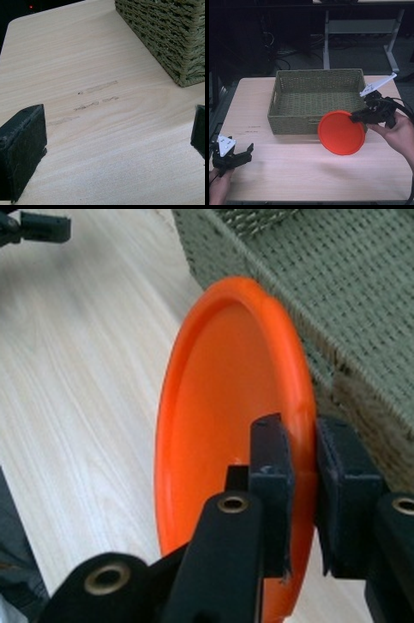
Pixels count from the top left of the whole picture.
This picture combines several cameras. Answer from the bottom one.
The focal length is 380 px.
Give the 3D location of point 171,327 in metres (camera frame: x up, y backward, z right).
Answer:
(0.090, -0.389, -0.034)

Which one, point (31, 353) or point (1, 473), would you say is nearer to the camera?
point (31, 353)

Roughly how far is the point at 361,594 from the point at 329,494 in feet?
0.752

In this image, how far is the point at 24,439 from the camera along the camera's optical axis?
1.219 feet

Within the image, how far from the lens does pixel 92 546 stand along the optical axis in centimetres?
31.8

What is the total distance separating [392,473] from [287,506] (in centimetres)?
18.0

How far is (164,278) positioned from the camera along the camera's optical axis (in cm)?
41.8

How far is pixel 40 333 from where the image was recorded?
42.0 centimetres

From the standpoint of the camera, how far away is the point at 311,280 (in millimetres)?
373

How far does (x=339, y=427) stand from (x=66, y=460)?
1.008 ft

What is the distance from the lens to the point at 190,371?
23.9cm

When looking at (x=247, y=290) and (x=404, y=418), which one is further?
(x=404, y=418)

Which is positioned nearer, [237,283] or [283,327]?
[283,327]

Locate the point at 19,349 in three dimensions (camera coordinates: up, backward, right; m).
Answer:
(0.069, -0.417, -0.191)

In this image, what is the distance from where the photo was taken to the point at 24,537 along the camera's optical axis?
1.407 feet

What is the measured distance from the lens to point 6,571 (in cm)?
40.7

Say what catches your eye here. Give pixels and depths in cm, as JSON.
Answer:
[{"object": "plate", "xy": [228, 408], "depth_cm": 20.4}]

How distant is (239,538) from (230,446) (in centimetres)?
14.2
